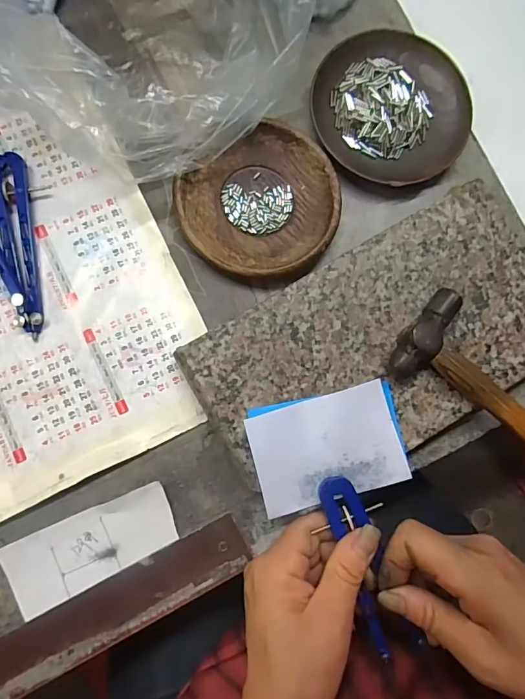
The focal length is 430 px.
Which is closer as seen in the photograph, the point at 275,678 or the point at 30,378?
the point at 275,678

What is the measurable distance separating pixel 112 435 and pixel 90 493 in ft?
0.131

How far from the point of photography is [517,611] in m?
0.211

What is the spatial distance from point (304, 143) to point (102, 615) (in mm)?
343

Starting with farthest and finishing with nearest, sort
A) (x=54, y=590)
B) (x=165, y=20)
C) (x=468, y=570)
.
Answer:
(x=165, y=20), (x=54, y=590), (x=468, y=570)

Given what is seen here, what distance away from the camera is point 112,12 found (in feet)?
1.052

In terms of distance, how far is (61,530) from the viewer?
0.276 m

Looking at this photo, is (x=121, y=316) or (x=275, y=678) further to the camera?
(x=121, y=316)

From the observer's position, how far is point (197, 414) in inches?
11.45

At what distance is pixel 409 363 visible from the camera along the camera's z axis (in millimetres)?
265

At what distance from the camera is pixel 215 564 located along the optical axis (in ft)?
0.918

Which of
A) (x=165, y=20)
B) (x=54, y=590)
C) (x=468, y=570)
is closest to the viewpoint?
(x=468, y=570)

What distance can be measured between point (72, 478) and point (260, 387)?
13.5cm

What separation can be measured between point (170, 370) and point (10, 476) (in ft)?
0.397

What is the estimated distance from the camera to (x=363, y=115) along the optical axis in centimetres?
31.8

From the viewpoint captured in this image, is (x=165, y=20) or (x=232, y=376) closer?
(x=232, y=376)

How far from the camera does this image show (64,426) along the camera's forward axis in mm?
285

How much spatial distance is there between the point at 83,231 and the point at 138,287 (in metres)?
0.056

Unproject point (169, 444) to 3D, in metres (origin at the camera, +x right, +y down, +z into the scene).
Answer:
(-0.063, 0.064, 0.289)

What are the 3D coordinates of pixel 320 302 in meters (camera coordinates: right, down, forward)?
(0.038, -0.031, 0.284)

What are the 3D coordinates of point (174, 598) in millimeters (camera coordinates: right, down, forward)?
(-57, 160, 276)

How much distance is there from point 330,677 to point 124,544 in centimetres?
14.4

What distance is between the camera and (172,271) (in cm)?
30.2
